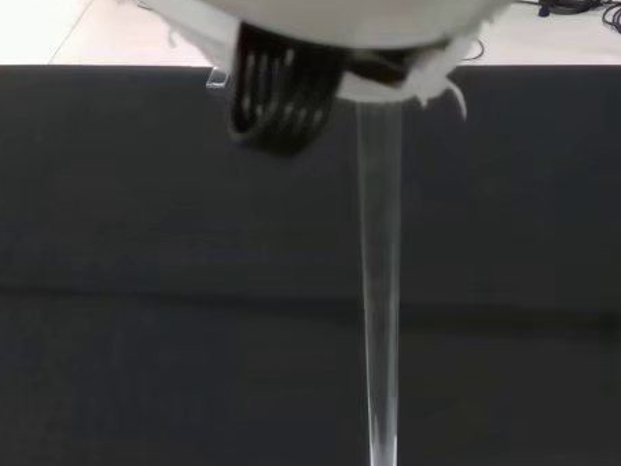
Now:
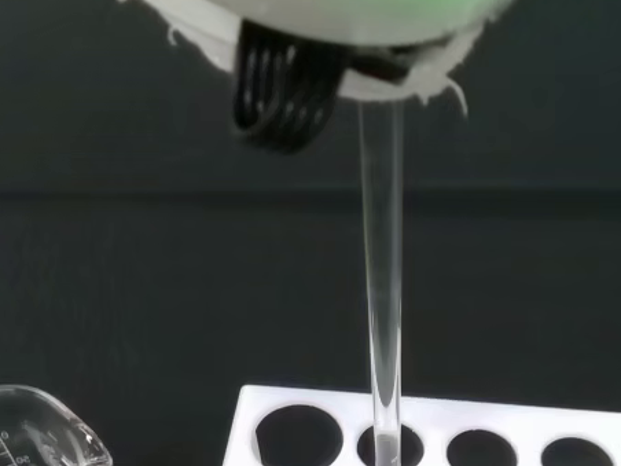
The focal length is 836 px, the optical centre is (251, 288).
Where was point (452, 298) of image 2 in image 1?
[433, 406]
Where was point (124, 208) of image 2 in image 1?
[134, 306]
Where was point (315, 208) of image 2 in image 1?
[309, 313]
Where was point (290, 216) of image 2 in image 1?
[287, 320]
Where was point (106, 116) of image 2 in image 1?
[117, 215]
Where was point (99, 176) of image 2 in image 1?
[111, 274]
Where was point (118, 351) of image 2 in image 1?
[130, 446]
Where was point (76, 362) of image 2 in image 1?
[90, 455]
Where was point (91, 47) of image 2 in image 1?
[102, 146]
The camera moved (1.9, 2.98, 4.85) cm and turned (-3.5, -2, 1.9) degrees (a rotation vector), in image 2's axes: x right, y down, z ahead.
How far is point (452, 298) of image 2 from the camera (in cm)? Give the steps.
In image 1: (433, 406)
Lens distortion: small
Corrected for the turn = (433, 406) rotated by (3.5, 2, -1.9) degrees = (466, 348)
Parallax in y = 348 - 298 = 50 px
Pixels from centre = 348 - 288 = 60 px
Depth = (focal length · move down - pixels from centre · move ahead) / parallax = (836 · 2.98 - 60 · 4.85) / 50 = (2491.28 - 291) / 50 = 2200.28 / 50 = 44.0 cm
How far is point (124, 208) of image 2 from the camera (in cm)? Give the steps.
In image 1: (134, 306)
Lens distortion: small
Corrected for the turn = (134, 306) rotated by (3.5, 2, -1.9) degrees = (163, 258)
Parallax in y = 258 - 208 = 50 px
Pixels from centre = 258 - 288 = -30 px
Depth = (focal length · move down - pixels from centre · move ahead) / parallax = (836 · 2.98 - (-30) · 4.85) / 50 = (2491.28 - (-145.5)) / 50 = 2636.78 / 50 = 52.7 cm
